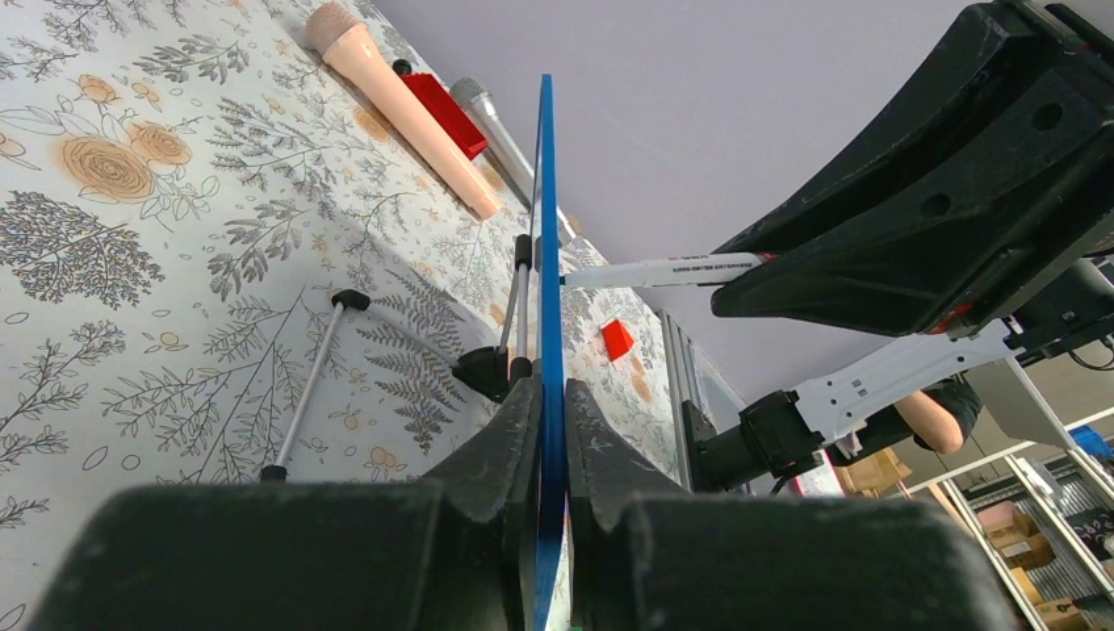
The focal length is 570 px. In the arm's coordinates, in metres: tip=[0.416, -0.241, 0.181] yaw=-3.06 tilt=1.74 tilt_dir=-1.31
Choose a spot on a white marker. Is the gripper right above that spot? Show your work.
White marker: at (713, 268)
Going straight down, the gripper lands at: (236, 613)
Offset right in the picture ≈ 0.042 m
Offset up in the picture ≈ 0.069 m
Picture right, in the arm's axes = (cos(yaw), sin(yaw)) = (cos(-3.06), sin(-3.06)) = (-0.997, -0.082)
Picture up, in the arm's axes = (-sin(yaw), cos(yaw)) = (0.082, -0.997)
Move = offset right × picture right + offset up × picture up = 0.042 × (-0.997, -0.082) + 0.069 × (0.082, -0.997) = (-0.036, -0.072) m
New position = tip + move = (0.416, -0.241) + (-0.036, -0.072) = (0.380, -0.313) m
Length of the move = √((-0.036)² + (-0.072)²) = 0.080 m
Lined up (within 0.02 m)? 0.080 ≥ 0.02, so no
